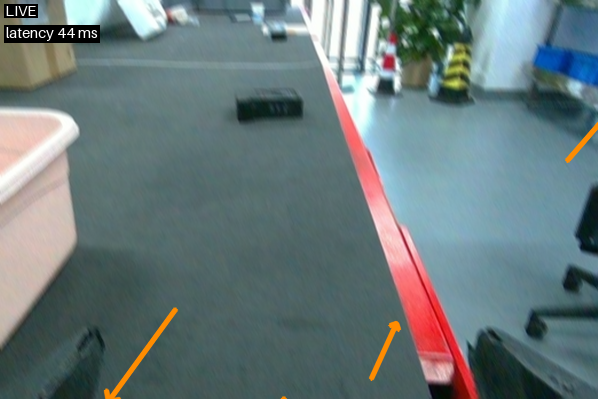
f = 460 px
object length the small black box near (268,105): 0.139 metres
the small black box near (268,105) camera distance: 0.942 metres
